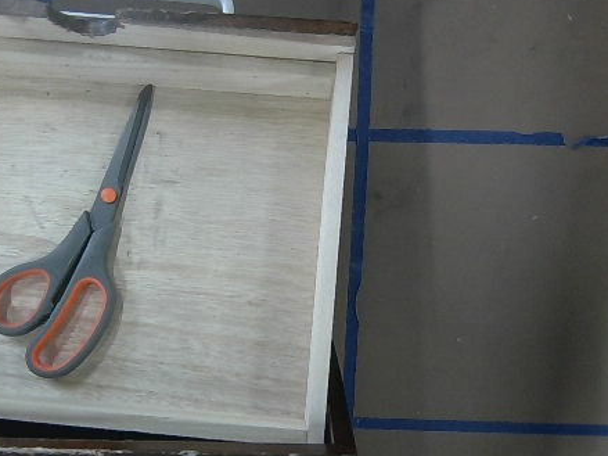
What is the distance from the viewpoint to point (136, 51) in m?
0.397

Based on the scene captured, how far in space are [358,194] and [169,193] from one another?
0.518ft

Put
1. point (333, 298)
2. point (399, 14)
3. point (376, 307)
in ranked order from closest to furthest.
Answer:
1. point (333, 298)
2. point (399, 14)
3. point (376, 307)

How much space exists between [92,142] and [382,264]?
0.792 feet

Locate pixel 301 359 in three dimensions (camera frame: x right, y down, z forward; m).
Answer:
(-0.002, 0.084, 0.406)

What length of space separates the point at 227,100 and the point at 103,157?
3.61 inches

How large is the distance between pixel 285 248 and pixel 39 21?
0.665ft

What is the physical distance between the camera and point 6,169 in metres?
0.420

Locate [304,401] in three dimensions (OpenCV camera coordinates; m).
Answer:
(0.000, 0.109, 0.403)

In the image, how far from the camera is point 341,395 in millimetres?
390

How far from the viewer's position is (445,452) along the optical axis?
21.44 inches

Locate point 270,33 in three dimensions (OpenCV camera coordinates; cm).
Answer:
(-1.9, -11.2, 37.1)

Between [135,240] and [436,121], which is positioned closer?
[135,240]

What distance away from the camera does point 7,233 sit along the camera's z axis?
1.356 ft

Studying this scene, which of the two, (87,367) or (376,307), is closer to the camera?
(87,367)

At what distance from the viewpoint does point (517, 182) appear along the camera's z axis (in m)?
0.509

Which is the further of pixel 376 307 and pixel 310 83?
pixel 376 307

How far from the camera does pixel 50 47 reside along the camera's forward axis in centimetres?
39.8

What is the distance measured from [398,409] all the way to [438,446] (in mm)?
48

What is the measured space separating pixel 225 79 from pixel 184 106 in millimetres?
36

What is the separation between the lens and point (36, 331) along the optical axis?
15.91 inches

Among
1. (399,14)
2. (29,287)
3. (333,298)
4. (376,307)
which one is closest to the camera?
(333,298)

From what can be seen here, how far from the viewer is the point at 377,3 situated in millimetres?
486
